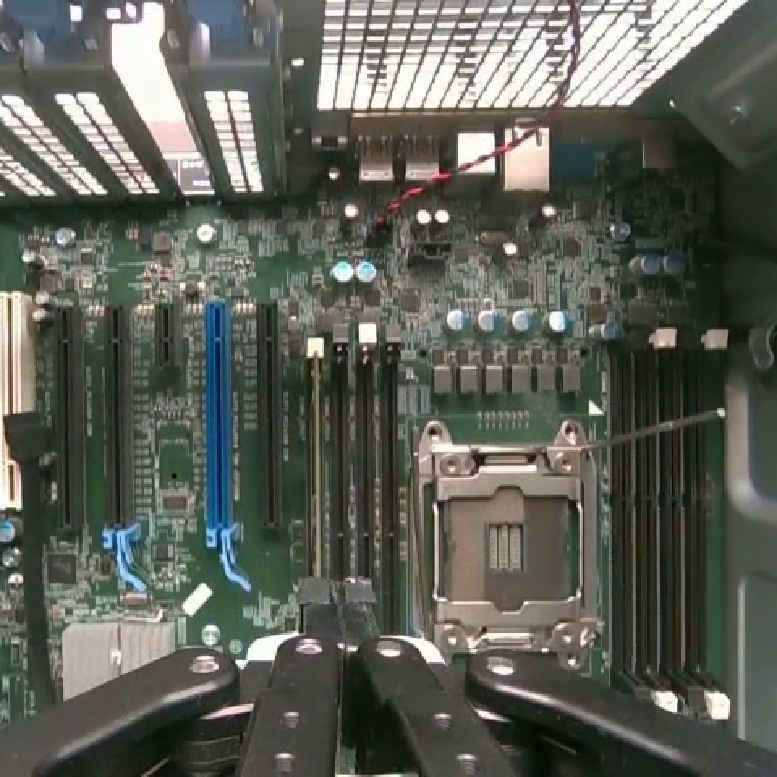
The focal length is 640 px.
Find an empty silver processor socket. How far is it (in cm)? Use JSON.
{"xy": [504, 543], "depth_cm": 26.1}
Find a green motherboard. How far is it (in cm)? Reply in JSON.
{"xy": [169, 322], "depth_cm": 25.6}
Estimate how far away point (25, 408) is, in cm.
25.4
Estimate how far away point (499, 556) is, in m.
0.261
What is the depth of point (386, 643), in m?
0.113
